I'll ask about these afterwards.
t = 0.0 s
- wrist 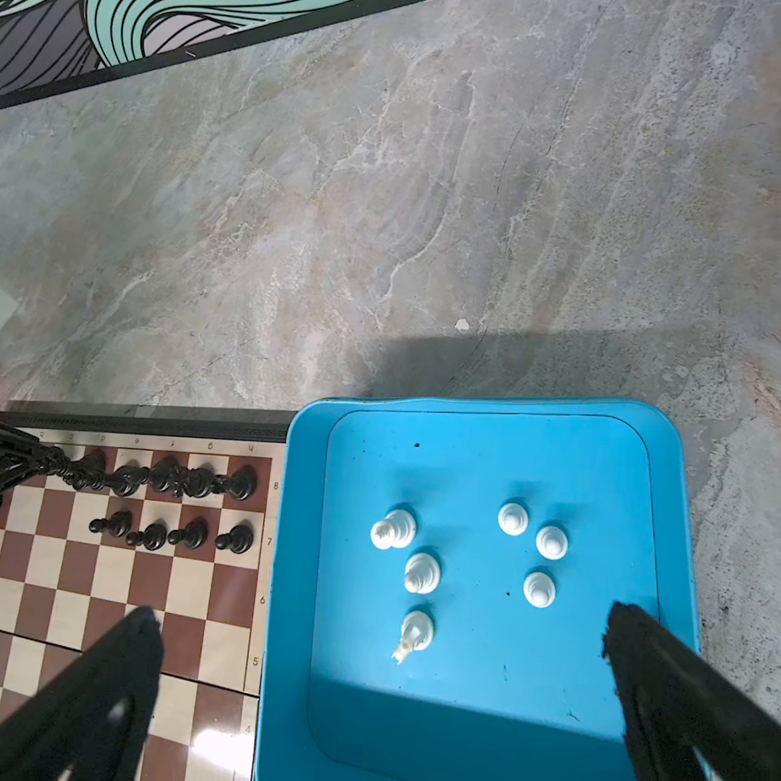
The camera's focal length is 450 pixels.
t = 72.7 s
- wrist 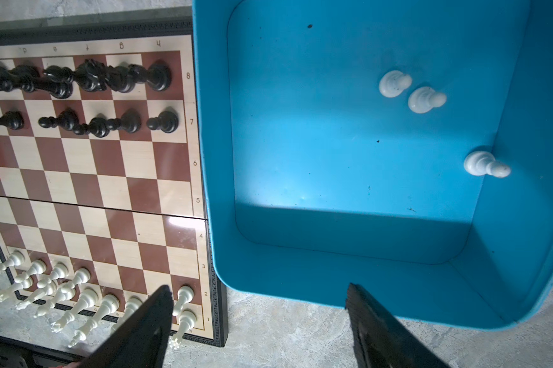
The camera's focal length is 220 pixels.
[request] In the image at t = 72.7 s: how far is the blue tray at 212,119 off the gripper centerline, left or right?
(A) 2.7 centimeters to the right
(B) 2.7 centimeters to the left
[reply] (B)
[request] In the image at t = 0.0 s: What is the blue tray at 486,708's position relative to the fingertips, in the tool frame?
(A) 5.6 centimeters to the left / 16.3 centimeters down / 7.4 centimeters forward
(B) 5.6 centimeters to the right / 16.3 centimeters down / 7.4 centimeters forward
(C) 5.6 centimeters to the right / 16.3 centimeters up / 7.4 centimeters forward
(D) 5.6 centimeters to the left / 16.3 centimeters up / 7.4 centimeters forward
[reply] (B)
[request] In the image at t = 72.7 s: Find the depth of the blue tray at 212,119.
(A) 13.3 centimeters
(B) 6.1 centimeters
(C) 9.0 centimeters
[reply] (A)
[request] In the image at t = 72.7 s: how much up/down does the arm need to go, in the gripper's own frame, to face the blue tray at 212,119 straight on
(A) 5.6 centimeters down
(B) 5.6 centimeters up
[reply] (B)
